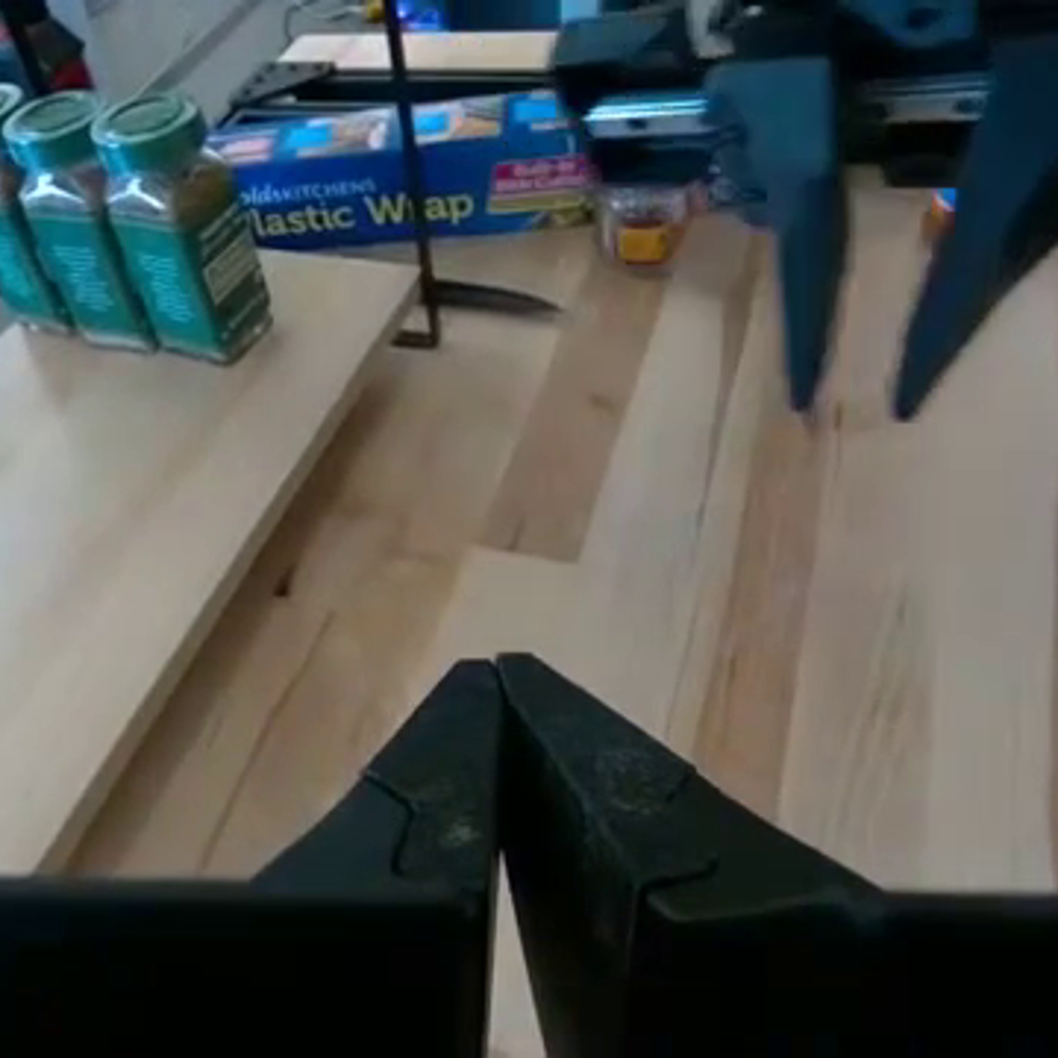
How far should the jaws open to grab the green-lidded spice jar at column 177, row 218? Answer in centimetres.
5.2 centimetres.
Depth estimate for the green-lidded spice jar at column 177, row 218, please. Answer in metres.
0.374 metres.
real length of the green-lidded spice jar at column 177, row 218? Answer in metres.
0.112 metres.
